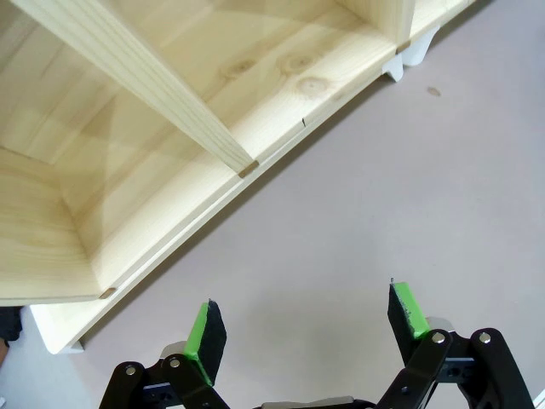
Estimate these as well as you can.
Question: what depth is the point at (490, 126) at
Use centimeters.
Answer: approximately 26.6 cm

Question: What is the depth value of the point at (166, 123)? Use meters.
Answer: approximately 0.284 m

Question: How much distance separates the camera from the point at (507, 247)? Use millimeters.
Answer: approximately 246 mm

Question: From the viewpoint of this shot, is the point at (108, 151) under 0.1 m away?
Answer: no

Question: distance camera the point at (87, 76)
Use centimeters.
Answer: approximately 26.1 cm

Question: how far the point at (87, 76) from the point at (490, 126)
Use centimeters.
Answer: approximately 43.3 cm

